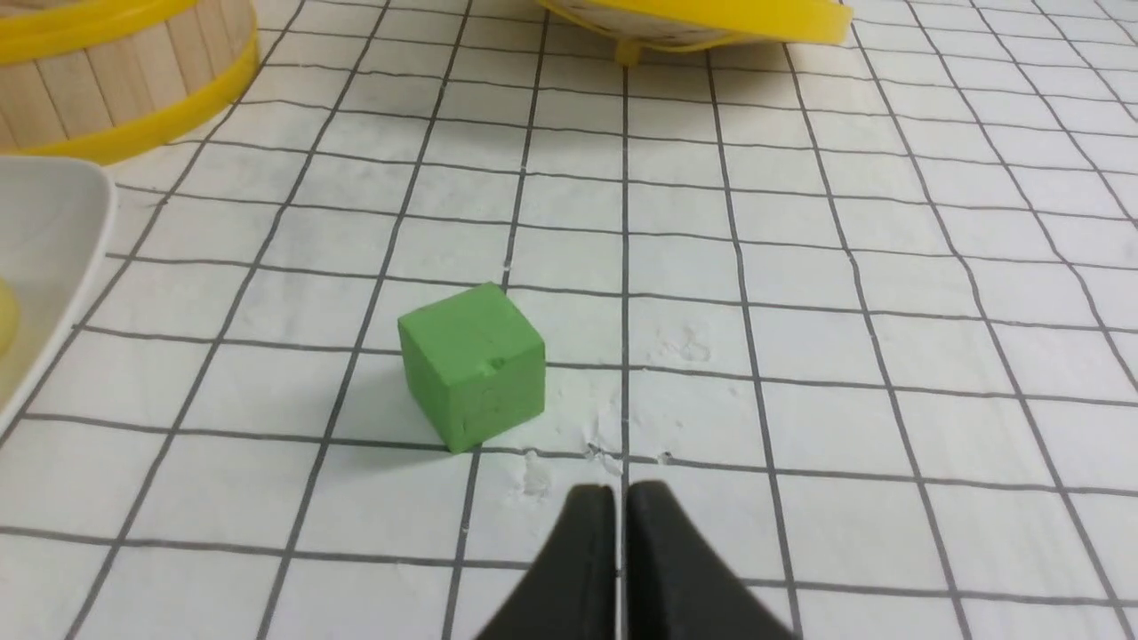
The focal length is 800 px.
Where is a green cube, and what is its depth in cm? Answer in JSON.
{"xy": [472, 343], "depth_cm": 24.5}
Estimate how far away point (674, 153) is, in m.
0.393
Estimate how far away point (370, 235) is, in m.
0.335
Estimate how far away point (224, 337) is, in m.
0.289
